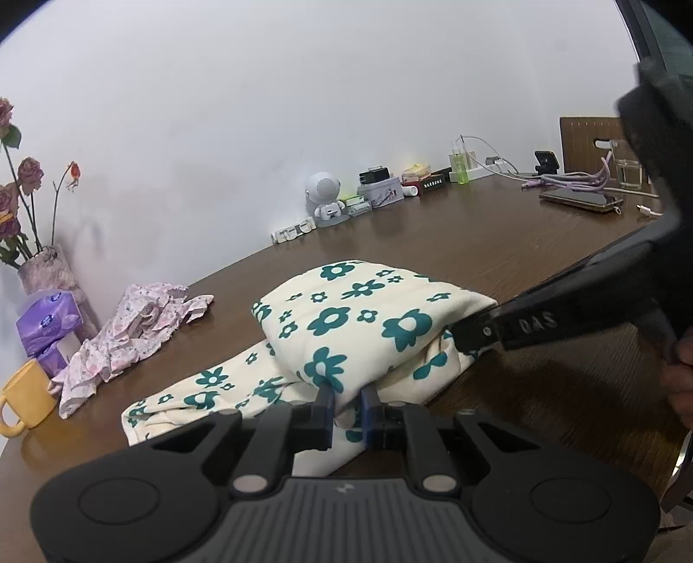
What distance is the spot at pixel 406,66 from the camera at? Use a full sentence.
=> In this image, the depth of the spot at pixel 406,66 is roughly 78.0 centimeters.
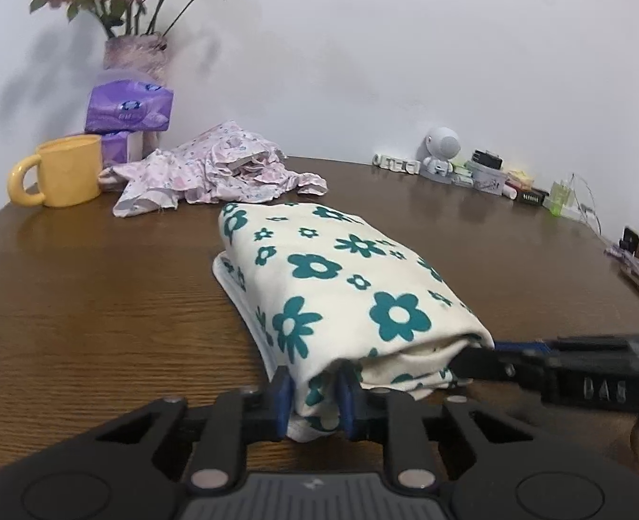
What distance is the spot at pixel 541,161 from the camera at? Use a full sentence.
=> In this image, the depth of the spot at pixel 541,161 is roughly 93.8 centimeters.
